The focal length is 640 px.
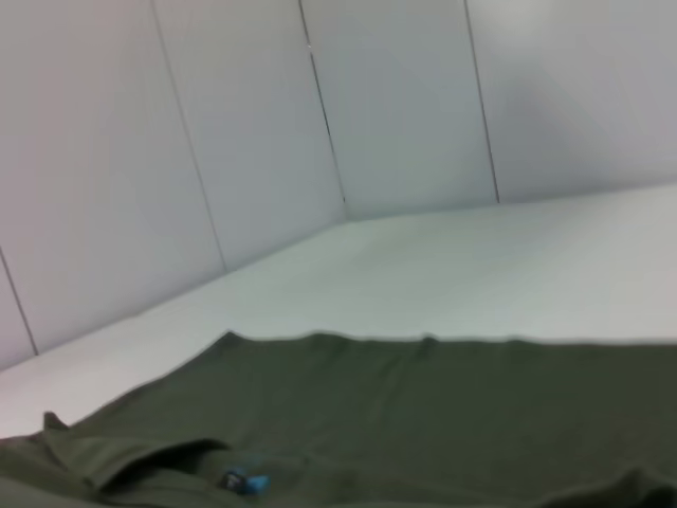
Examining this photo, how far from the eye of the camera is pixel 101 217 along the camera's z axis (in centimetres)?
102.6

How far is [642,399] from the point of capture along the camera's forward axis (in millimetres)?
413

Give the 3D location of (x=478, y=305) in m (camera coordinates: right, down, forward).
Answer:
(0.144, 0.053, 0.687)

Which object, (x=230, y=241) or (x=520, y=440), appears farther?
(x=230, y=241)

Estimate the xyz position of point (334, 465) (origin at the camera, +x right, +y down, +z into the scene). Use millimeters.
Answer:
(-7, 140, 429)

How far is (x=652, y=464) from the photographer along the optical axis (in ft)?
1.151

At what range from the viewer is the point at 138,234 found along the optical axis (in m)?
1.077

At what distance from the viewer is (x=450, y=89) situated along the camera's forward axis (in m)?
1.234

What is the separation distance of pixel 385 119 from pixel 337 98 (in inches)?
5.03

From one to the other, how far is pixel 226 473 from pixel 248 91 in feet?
3.159

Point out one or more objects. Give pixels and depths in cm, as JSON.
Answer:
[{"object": "label", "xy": [240, 484], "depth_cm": 43.0}, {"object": "shirt", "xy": [423, 413], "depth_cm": 47.0}]

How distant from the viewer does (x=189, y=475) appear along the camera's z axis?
459 mm

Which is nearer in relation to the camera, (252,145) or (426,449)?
(426,449)

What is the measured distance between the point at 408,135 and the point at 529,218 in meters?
0.363

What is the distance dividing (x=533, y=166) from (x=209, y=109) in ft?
2.000

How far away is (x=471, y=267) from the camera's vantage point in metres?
0.848

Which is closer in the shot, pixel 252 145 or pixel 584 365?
pixel 584 365

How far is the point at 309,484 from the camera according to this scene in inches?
16.25
